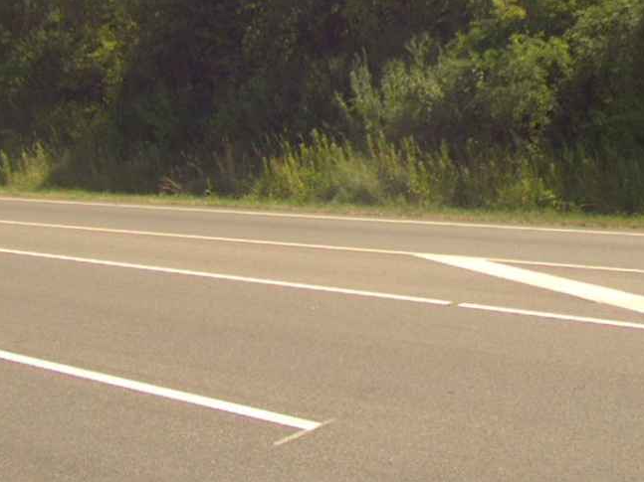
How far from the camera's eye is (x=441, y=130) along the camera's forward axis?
2065 cm

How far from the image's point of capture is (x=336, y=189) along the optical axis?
20.3 m

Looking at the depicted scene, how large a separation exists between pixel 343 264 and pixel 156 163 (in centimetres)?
1473

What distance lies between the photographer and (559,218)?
1591 centimetres

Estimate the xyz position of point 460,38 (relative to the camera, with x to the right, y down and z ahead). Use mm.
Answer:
(2842, -4061, 20257)

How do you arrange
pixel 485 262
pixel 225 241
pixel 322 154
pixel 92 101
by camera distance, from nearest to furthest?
1. pixel 485 262
2. pixel 225 241
3. pixel 322 154
4. pixel 92 101

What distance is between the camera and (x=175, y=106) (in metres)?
25.2

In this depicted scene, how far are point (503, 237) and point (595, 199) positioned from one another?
424cm

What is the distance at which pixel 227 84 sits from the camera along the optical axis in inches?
990

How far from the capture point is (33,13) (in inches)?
1194

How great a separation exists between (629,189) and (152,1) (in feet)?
48.2

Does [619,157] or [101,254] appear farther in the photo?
[619,157]

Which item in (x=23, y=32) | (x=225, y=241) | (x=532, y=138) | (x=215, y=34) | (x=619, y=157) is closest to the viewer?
(x=225, y=241)

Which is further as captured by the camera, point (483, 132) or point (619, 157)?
point (483, 132)

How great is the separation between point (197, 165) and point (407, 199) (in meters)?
7.08

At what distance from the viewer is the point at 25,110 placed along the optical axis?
28.9 metres

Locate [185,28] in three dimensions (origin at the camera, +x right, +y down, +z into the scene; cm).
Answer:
(-347, -524, 2469)

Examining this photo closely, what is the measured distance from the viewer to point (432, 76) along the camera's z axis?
21188mm

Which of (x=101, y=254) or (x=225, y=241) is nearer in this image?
(x=101, y=254)

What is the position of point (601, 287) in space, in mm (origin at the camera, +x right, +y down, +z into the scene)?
(2491, 384, 9149)

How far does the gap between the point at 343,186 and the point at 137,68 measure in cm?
995

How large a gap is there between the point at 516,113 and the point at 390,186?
287 centimetres

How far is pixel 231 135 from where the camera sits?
24.1 m
